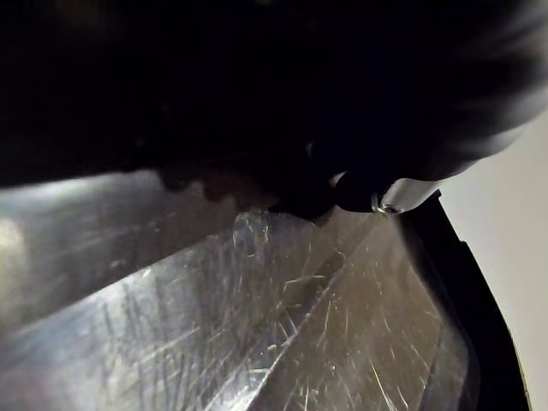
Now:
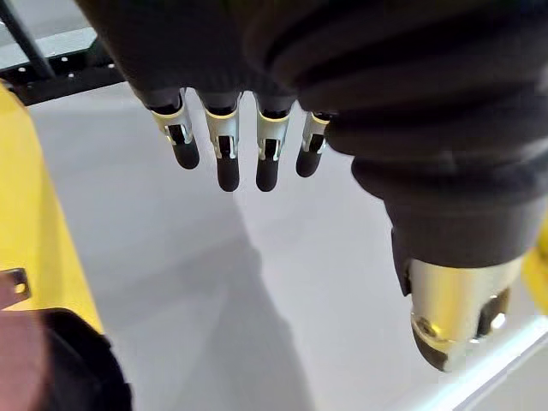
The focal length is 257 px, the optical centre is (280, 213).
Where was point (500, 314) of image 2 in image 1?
moved
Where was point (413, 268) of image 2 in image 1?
moved
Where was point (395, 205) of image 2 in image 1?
on the gripper
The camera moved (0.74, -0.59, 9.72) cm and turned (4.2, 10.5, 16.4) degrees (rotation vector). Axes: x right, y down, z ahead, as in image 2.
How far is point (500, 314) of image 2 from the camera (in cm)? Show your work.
Same point in image 1: it moved, so can't triangulate
Depth ≈ 13.5 cm
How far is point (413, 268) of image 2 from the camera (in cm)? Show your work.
Same point in image 1: it moved, so can't triangulate
Depth ≈ 13.0 cm
